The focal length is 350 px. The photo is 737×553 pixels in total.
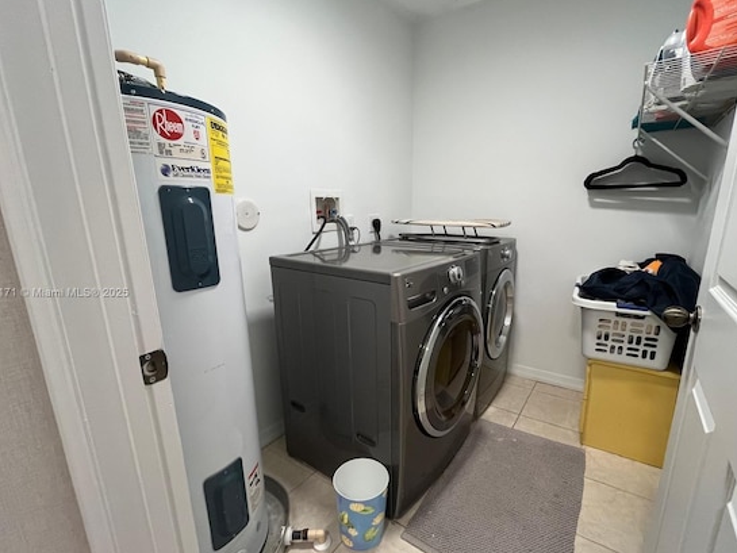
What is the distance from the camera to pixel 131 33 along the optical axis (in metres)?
1.23

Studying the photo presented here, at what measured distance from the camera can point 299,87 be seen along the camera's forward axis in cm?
175

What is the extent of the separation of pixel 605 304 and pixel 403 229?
4.78ft

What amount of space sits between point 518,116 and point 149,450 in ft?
7.73

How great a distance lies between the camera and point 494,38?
6.96 feet

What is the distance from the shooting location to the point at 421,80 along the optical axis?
2.46 m

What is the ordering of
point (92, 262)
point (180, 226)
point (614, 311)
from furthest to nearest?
point (614, 311), point (180, 226), point (92, 262)

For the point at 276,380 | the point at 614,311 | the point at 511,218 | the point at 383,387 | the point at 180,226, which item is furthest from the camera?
the point at 511,218

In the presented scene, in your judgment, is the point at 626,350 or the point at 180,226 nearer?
the point at 180,226

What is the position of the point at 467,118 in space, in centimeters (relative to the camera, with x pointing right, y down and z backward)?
(66, -103, -229)

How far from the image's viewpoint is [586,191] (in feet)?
6.41

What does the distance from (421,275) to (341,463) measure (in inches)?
34.3

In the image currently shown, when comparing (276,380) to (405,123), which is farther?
(405,123)

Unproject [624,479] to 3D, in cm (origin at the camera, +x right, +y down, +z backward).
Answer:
(113, 89, -141)

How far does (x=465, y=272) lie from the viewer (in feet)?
4.68

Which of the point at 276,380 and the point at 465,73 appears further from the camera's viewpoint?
the point at 465,73

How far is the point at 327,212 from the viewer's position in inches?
77.6

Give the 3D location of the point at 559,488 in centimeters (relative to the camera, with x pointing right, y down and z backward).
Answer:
(81, 91, -138)

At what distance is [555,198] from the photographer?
2055mm

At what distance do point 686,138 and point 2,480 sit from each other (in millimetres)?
2550

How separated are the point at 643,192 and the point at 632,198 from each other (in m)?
0.05

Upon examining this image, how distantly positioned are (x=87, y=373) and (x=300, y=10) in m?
1.83

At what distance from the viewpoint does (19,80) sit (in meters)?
0.43
